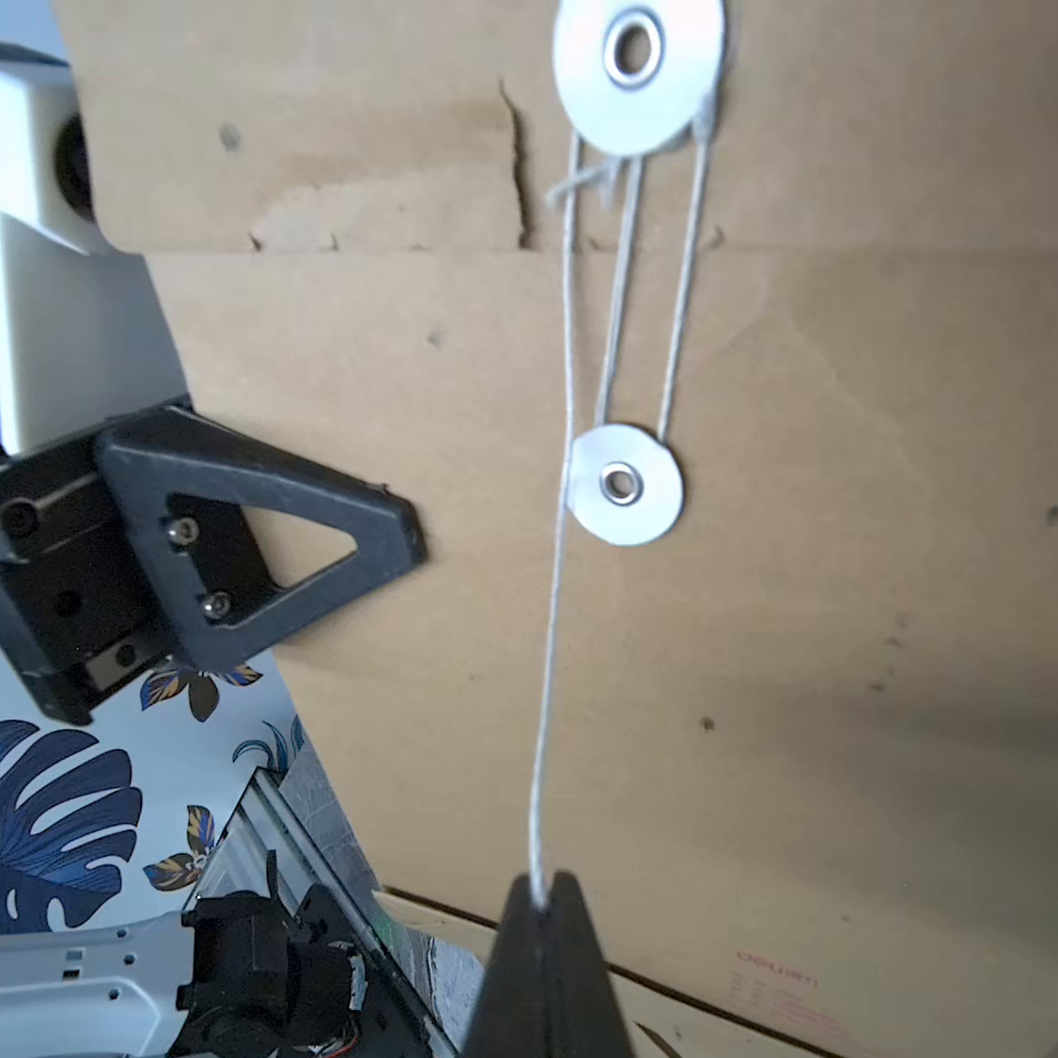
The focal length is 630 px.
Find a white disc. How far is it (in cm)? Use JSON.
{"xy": [630, 107], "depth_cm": 8.7}
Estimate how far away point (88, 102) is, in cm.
12.3
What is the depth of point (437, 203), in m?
0.11
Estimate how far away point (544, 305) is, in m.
0.11
